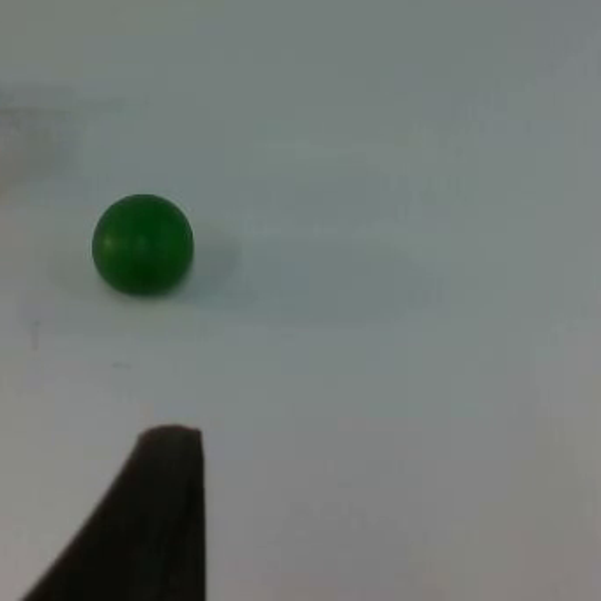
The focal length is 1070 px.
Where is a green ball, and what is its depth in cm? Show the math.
Position in the image: (144, 237)
Edges: (92, 244), (193, 244)
Apparent span = 193 - 92 = 101 px
Physical span ≈ 4.3 cm
Distance from the camera = focal length * physical span / apparent span = 1070 * 4.3 / 101 = 45.6 cm
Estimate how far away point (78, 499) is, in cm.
41.1
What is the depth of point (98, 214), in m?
0.502
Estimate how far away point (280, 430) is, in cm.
43.0
